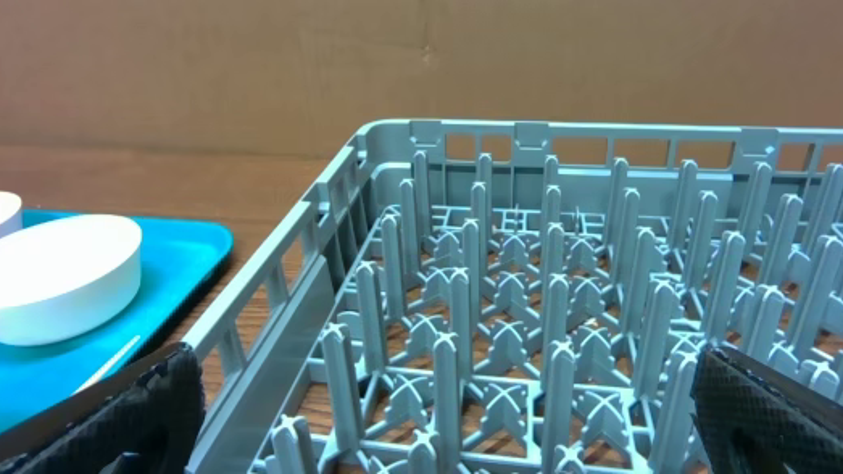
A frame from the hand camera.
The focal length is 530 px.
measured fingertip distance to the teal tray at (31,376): 37.9 centimeters
